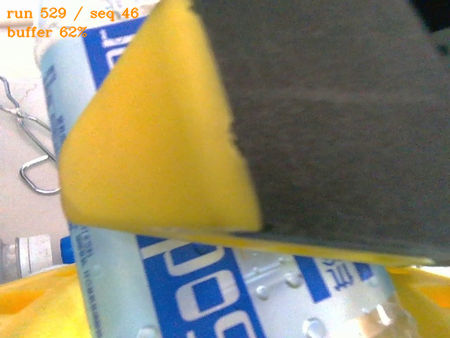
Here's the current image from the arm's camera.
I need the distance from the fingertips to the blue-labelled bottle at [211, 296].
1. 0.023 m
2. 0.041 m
2

